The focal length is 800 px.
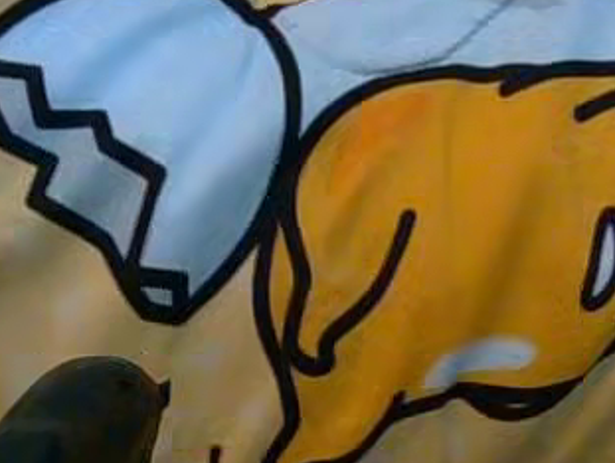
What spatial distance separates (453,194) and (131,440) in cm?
17.7

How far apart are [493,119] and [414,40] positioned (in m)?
0.038

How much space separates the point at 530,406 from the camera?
256 mm

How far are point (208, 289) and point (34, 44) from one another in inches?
3.88

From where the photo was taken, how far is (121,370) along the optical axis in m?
0.095

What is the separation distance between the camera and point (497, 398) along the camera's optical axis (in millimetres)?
254

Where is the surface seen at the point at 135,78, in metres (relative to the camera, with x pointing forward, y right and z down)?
(0.267, -0.055, -0.048)

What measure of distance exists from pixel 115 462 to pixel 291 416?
179 mm

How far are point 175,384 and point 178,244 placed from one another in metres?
0.045

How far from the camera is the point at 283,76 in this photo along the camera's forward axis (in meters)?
0.266

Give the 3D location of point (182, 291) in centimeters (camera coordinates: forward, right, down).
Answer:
(25.3, -3.9, 1.9)

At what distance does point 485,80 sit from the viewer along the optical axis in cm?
26.0

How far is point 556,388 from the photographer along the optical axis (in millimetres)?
254

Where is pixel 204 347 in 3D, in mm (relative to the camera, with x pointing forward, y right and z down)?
(255, -32, 37)

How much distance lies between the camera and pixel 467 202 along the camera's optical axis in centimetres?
25.1

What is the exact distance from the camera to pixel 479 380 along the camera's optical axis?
0.252 m

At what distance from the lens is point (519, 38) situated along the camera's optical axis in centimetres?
26.5
